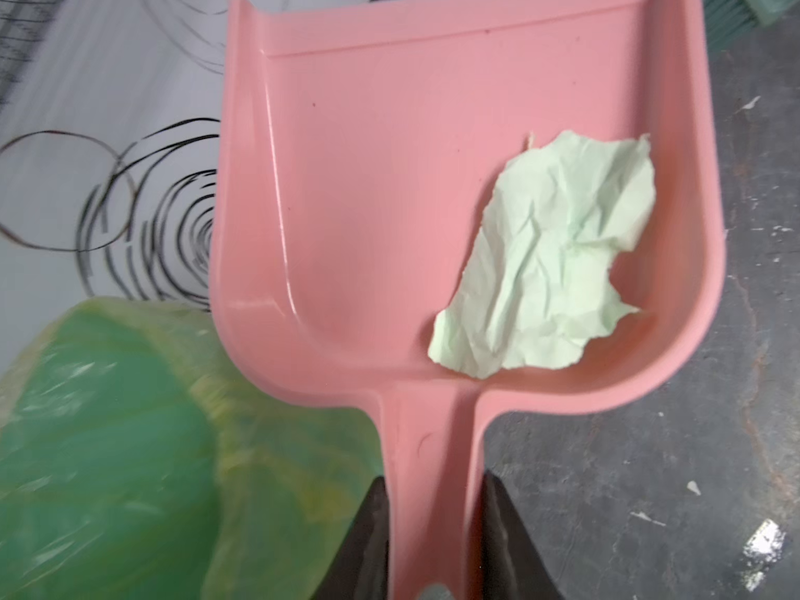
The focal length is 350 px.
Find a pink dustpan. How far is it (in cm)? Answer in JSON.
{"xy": [384, 102], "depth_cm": 11.9}
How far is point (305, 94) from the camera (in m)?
0.124
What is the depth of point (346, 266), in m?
0.126
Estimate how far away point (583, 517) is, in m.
0.316
